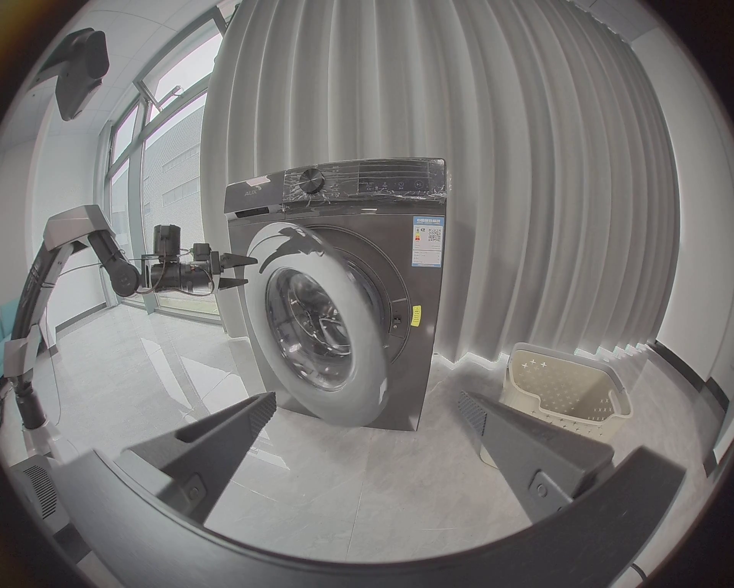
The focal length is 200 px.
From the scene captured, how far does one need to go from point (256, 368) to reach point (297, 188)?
0.957 meters

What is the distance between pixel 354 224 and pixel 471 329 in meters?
0.849

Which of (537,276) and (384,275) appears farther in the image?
(537,276)

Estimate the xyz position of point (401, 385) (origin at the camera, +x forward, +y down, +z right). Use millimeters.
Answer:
(550, 272, 100)

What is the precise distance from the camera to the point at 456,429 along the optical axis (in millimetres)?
615

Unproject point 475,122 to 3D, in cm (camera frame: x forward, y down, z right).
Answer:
(59.2, -70.0, 44.5)

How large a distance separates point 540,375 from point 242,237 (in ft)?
3.375

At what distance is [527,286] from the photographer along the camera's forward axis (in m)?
0.804

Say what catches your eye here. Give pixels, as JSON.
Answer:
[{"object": "plain white wall", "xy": [690, 229]}]

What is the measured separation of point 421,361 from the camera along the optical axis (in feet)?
1.675

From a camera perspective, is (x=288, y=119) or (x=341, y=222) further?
(x=288, y=119)

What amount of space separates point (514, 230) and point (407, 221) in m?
0.671

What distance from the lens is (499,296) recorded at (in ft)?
2.805

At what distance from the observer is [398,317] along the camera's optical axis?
48.7cm

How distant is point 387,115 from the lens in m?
0.671

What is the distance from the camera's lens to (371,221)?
1.374ft

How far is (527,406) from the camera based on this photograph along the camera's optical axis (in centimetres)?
35.4

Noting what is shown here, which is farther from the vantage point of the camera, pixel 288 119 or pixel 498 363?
pixel 498 363
